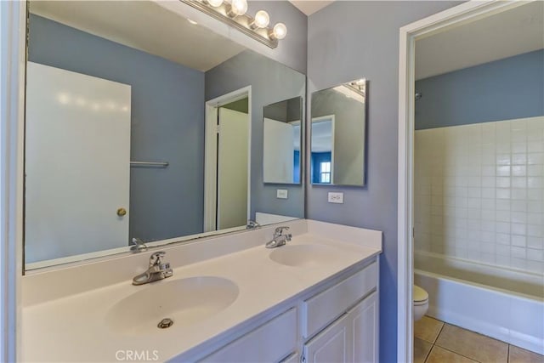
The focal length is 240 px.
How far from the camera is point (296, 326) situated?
0.89 meters

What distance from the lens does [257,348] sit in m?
0.75

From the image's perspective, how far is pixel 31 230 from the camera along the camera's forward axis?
2.68 ft

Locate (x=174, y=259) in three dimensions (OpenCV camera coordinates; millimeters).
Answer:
(-440, 354, 1075)

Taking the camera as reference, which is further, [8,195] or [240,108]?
[240,108]

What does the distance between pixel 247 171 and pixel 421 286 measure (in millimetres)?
1922

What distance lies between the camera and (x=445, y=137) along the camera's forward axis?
8.42 ft

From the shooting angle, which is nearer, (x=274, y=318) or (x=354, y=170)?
(x=274, y=318)

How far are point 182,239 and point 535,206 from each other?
2.88m

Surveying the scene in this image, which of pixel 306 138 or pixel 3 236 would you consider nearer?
pixel 3 236

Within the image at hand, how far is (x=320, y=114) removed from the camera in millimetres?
1729

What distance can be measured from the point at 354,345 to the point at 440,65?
2625mm

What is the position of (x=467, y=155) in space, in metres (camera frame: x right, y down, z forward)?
(2.01, -0.27, 2.43)

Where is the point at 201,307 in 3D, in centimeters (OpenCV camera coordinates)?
(-29, 52, 97)

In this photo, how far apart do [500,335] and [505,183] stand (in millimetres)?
1304

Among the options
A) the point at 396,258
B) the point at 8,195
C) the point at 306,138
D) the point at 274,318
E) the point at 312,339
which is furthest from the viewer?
the point at 306,138

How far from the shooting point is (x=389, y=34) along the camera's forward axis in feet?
4.57

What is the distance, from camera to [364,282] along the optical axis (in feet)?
4.18

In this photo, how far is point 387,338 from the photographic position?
140cm

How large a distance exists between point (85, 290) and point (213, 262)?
0.50 metres

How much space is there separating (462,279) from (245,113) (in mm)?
2633

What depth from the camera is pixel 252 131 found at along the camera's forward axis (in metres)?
1.60

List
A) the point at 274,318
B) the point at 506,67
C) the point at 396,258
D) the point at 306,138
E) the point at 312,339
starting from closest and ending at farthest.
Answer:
1. the point at 274,318
2. the point at 312,339
3. the point at 396,258
4. the point at 306,138
5. the point at 506,67
